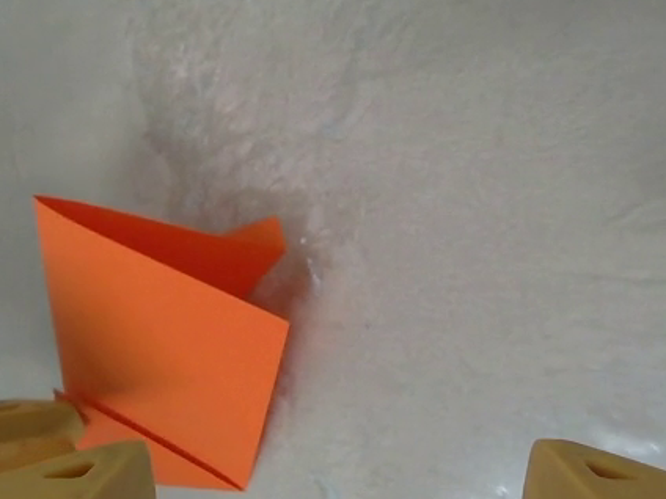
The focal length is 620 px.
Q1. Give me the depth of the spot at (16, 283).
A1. 35.1 centimetres

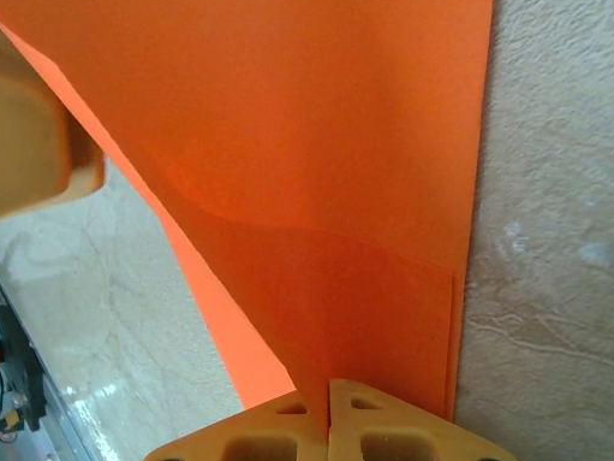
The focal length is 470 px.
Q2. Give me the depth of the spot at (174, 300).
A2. 15.2 centimetres

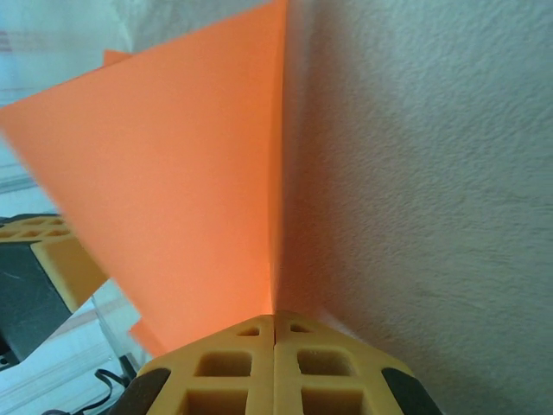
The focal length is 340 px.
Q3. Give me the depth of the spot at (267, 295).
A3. 11.2 centimetres

